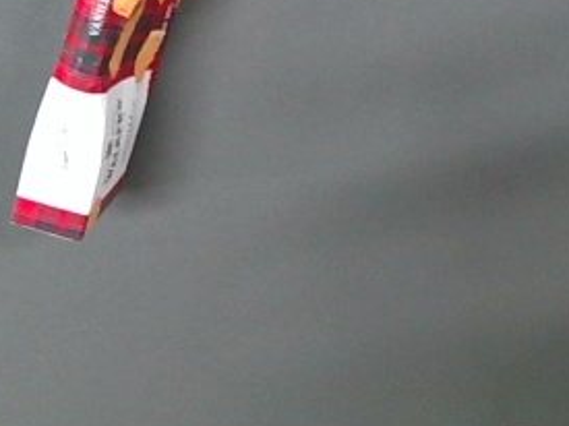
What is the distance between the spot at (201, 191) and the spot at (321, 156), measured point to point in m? It's about 0.086m.
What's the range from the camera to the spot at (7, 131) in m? 0.543m or so.
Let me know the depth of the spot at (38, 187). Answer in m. That's 0.491m.
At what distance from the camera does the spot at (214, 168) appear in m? I'd estimate 0.550m.
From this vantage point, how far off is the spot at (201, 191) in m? It's about 0.555m away.
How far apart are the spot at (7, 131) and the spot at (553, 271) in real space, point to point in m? Around 0.394m.
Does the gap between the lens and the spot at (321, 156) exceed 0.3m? Yes
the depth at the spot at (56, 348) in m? Roughly 0.597m.
